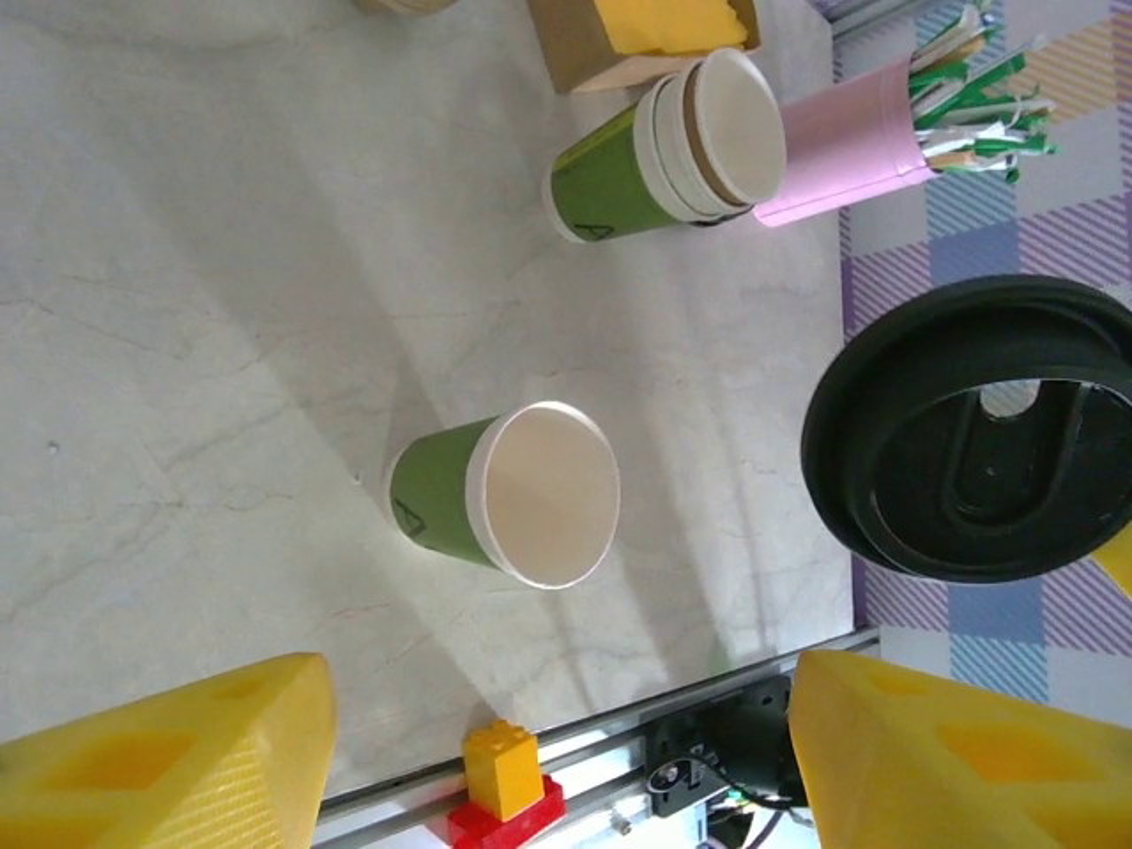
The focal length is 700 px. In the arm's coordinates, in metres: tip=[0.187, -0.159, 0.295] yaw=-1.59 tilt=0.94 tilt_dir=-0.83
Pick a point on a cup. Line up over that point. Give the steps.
Cup: pixel (513, 494)
Going straight down, the gripper lands at: (95, 577)
Gap right in the image ~ 0.190 m
Gap up in the image ~ 0.038 m
Image right, in the arm's axes = (cos(yaw), sin(yaw)) = (cos(-1.59), sin(-1.59)) = (-0.019, -1.000)
Image up, in the arm's axes = (-sin(yaw), cos(yaw)) = (1.000, -0.019)
Move = gap right * image right + gap up * image up = 0.190 * (-0.019, -1.000) + 0.038 * (1.000, -0.019) = (0.034, -0.191) m
Goal = tip + move = (0.187, -0.159) + (0.034, -0.191) = (0.221, -0.350) m
Length of the move = sqrt(0.034**2 + (-0.191)**2) = 0.194 m
Lined up already (within 0.02 m)? 0.194 >= 0.02, so no
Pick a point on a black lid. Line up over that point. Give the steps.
Black lid: pixel (941, 487)
Going straight down, the gripper lands at: (95, 577)
Gap right in the image ~ 0.119 m
Gap up in the image ~ 0.029 m
Image right, in the arm's axes = (cos(yaw), sin(yaw)) = (cos(-1.59), sin(-1.59)) = (-0.019, -1.000)
Image up, in the arm's axes = (-sin(yaw), cos(yaw)) = (1.000, -0.019)
Move = gap right * image right + gap up * image up = 0.119 * (-0.019, -1.000) + 0.029 * (1.000, -0.019) = (0.027, -0.120) m
Goal = tip + move = (0.187, -0.159) + (0.027, -0.120) = (0.214, -0.279) m
Length of the move = sqrt(0.027**2 + (-0.120)**2) = 0.123 m
Lined up already (within 0.02 m)? 0.123 >= 0.02, so no
